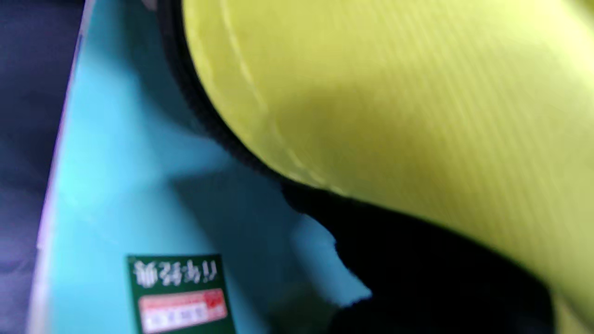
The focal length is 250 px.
Operator: Camera-to-spot at pixel (15, 28) range?
Robot: 0.137 metres
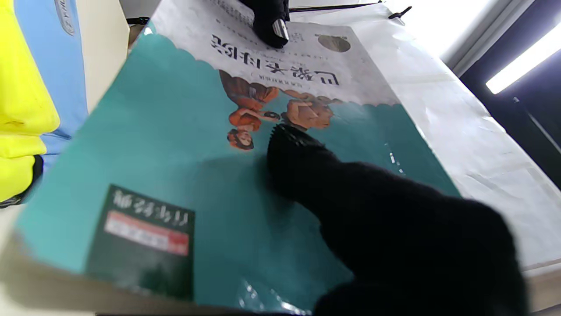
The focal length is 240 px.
Operator: Camera-to-book at (211, 176) range?
Robot: 0.111 metres
